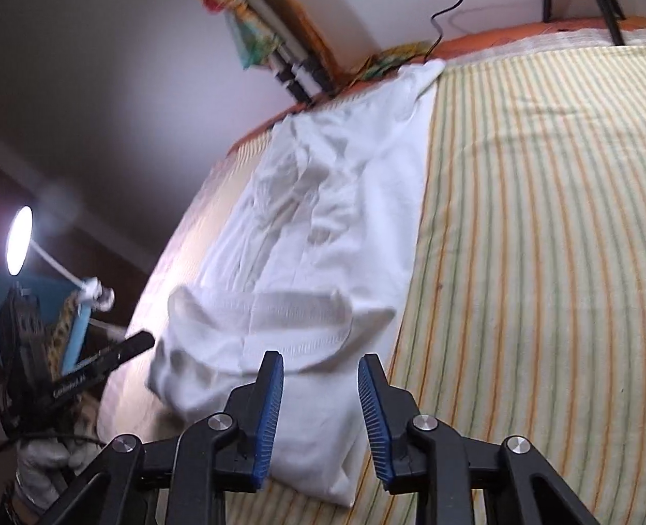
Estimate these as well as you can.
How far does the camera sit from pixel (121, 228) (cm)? 136.7 centimetres
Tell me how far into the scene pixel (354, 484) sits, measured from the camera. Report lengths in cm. 11.9 centimetres
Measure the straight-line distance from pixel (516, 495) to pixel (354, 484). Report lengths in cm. 9.3 centimetres
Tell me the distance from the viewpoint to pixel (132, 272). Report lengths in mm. 1503 millimetres
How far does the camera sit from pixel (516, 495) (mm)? 46 millimetres
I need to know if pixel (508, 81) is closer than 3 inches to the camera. no
